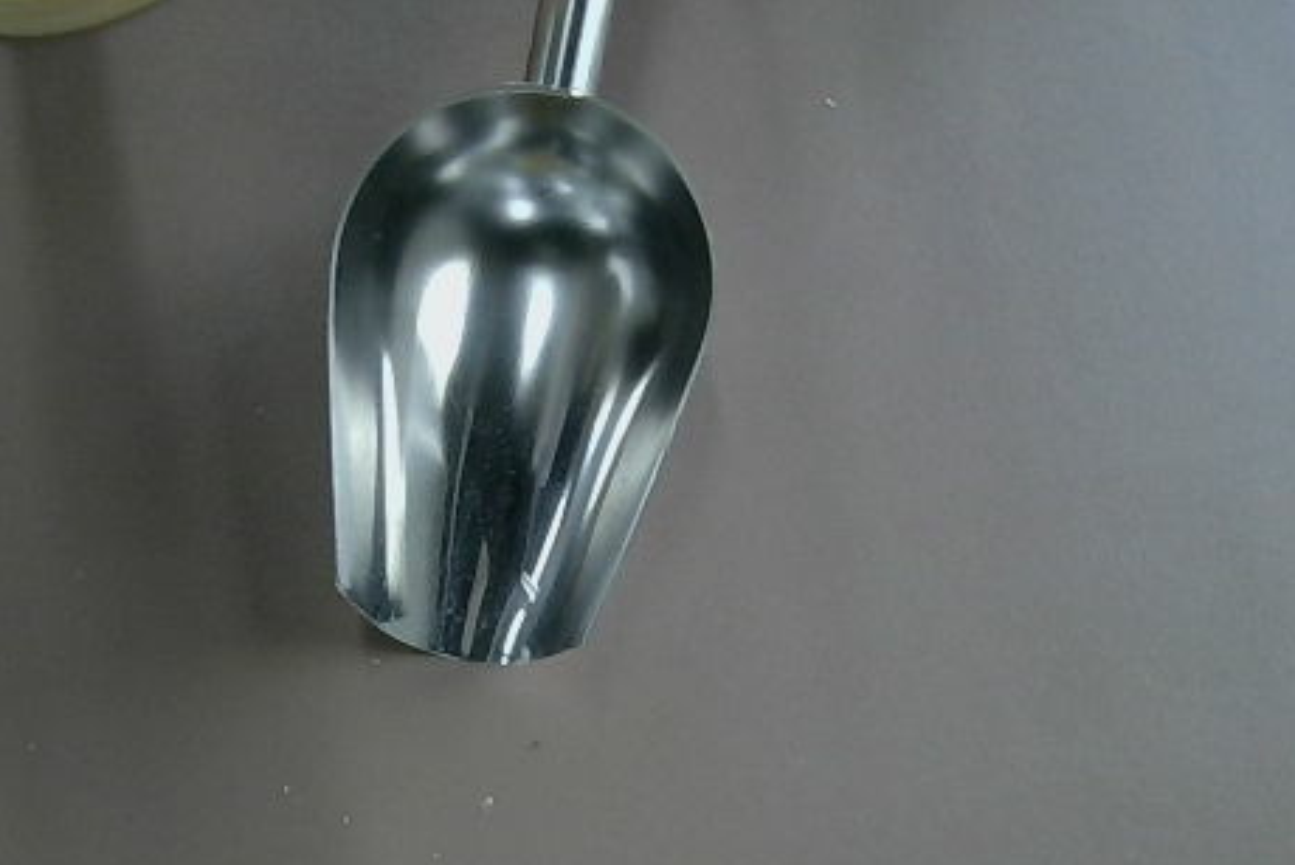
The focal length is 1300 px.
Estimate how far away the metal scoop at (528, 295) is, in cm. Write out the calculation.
Physical span ≈ 9.5 cm
Opposite edges: (333, 295), (710, 295)
Span in pixels = 710 - 333 = 377 px
Depth = focal length × physical span / span in pixels = 1300 × 9.5 / 377 = 32.8 cm
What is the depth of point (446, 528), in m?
0.344
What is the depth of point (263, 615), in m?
0.364
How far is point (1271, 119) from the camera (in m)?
0.370
